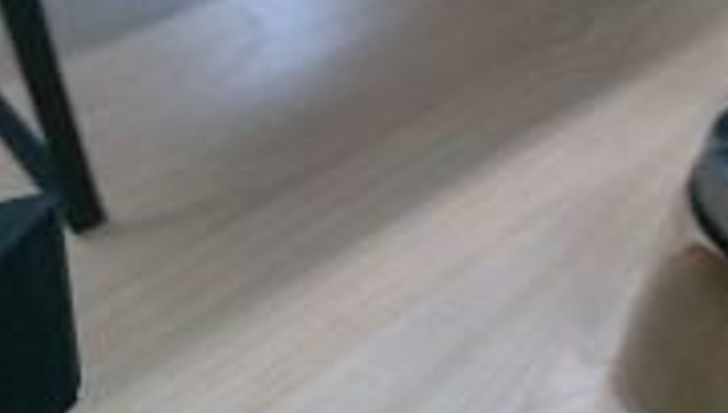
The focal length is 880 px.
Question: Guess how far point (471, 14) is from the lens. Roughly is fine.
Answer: 52 cm.

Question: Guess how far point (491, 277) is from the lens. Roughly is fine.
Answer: 38 cm.

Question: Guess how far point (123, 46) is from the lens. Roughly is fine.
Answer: 49 cm.

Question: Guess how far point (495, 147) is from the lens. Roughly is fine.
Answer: 44 cm.

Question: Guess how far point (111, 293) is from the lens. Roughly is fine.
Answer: 37 cm.

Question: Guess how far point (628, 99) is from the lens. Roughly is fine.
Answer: 47 cm.

